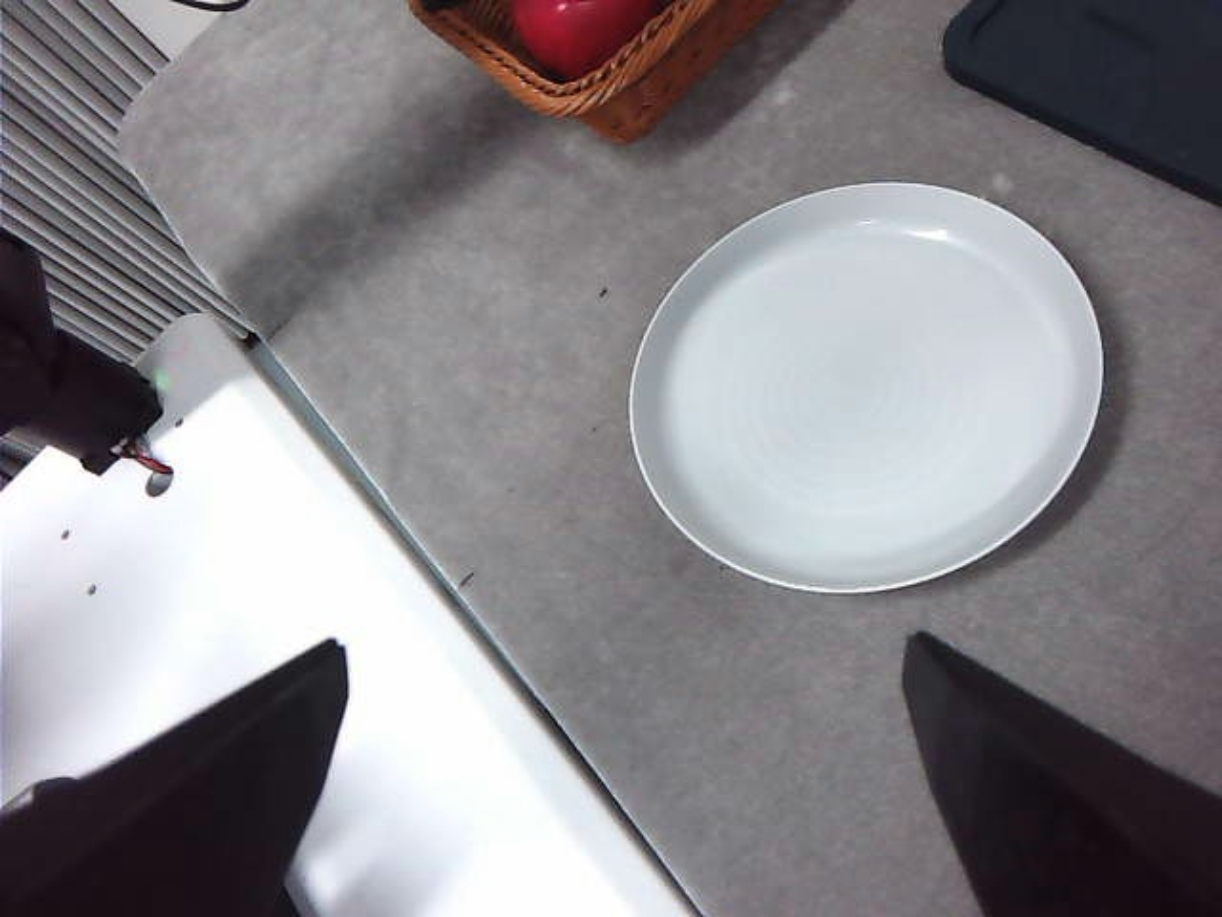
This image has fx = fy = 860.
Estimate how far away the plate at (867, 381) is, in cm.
33.9
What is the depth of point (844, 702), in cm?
31.9
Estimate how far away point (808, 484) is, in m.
0.355
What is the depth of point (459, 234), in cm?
49.4
